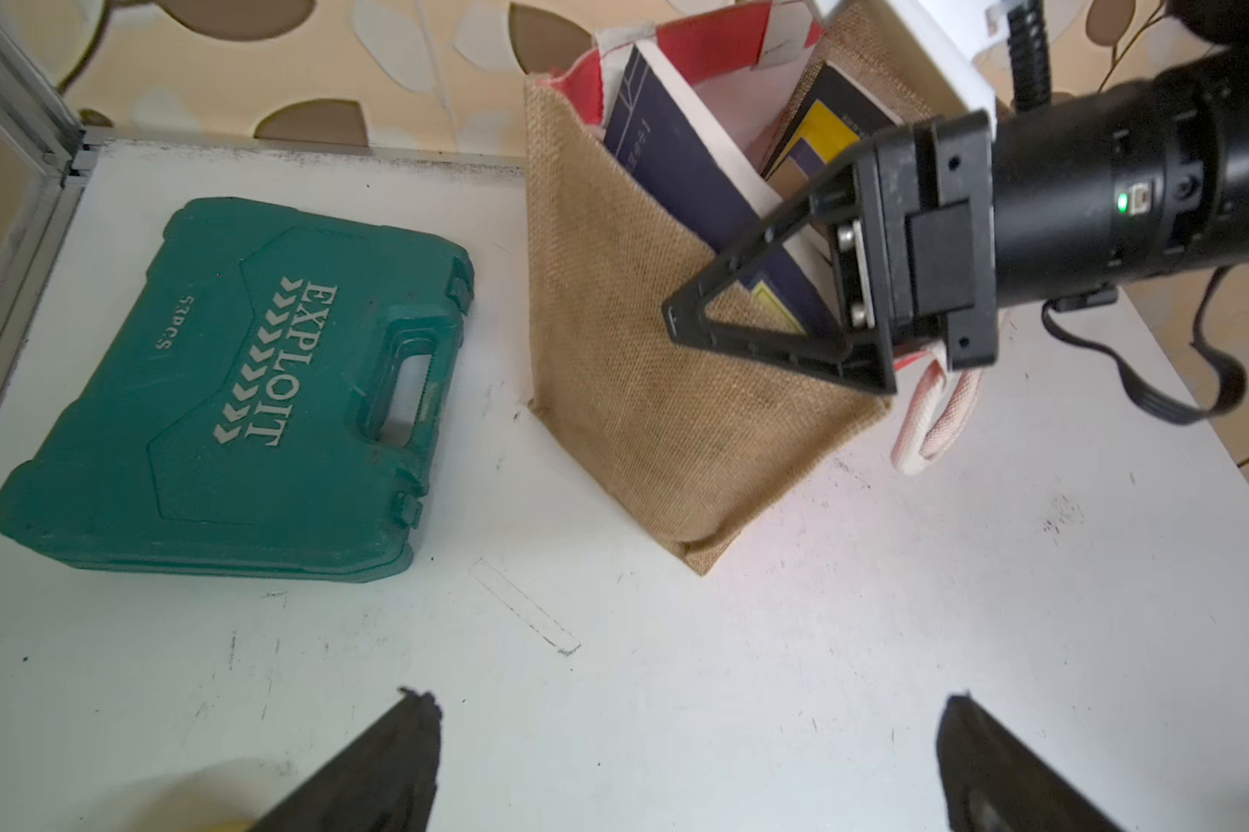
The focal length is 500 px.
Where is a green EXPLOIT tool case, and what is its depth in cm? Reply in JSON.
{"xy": [214, 463], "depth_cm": 29.1}
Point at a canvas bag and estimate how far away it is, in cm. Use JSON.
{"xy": [699, 432], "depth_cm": 25.9}
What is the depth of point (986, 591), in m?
0.428
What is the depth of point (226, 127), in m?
0.474
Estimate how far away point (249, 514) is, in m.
0.285
